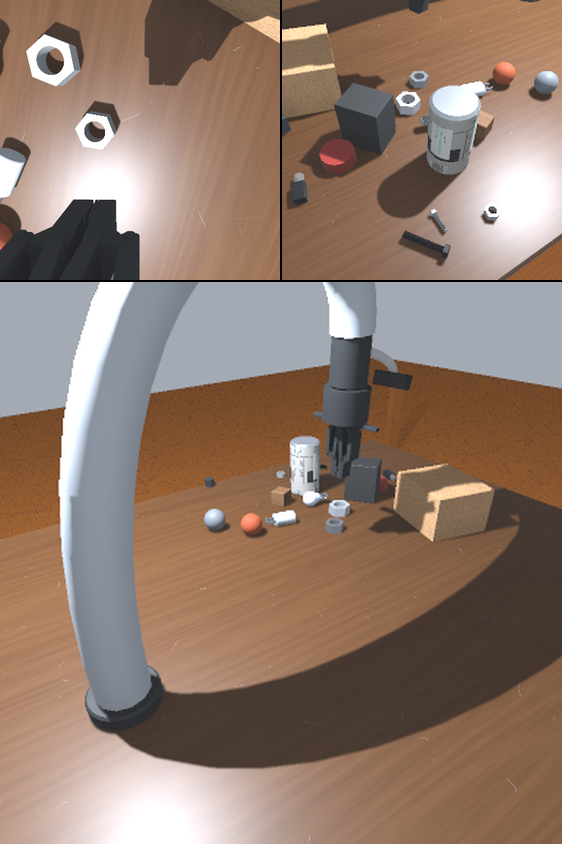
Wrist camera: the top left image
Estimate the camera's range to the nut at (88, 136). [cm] About 26.8 cm
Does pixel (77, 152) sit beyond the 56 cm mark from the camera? No
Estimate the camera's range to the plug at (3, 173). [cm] About 27.0 cm
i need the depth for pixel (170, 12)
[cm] About 24.5 cm
